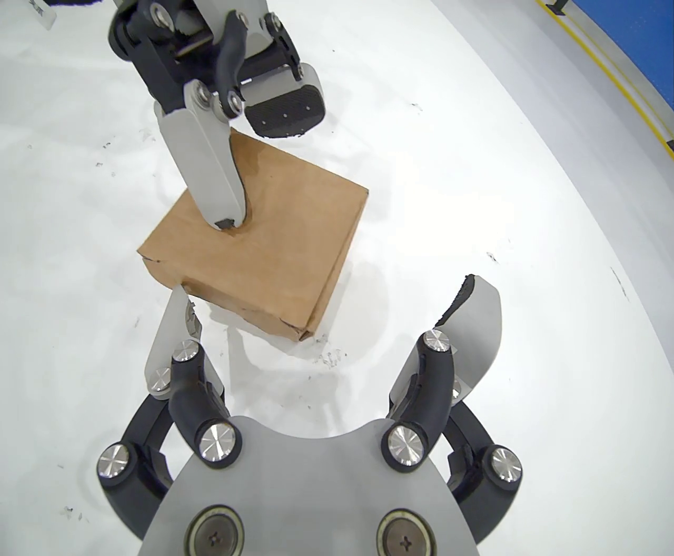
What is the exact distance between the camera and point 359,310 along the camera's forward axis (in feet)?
0.647

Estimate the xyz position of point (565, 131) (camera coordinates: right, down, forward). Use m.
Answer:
(1.343, -0.759, 1.241)

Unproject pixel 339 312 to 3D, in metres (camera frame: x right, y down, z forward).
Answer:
(0.015, 0.032, 0.195)

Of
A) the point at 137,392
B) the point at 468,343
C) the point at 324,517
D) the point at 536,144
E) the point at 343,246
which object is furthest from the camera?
the point at 536,144

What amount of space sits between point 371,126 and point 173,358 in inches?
10.29

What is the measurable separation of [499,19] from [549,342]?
7.830 feet

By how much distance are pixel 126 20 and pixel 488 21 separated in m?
2.370

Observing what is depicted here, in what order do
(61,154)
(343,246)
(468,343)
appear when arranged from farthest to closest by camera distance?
1. (61,154)
2. (343,246)
3. (468,343)

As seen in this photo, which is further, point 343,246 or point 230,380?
point 230,380

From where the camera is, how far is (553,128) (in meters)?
1.235

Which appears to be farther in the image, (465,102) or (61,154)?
(465,102)

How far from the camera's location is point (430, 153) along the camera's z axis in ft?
0.814

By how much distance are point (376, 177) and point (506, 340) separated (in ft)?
0.591

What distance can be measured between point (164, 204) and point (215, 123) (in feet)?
0.443

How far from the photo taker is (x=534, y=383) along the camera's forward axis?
0.633 ft

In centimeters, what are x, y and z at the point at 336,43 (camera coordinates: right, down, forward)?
(2.2, -26.5, 28.3)

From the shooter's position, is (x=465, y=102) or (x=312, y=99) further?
(x=465, y=102)

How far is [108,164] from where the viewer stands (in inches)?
8.43

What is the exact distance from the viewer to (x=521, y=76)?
1.331m

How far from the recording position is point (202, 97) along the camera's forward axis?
0.316ft

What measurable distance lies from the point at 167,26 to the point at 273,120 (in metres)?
0.112

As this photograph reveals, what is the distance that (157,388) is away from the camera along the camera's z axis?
79 mm

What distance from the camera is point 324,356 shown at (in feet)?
0.607
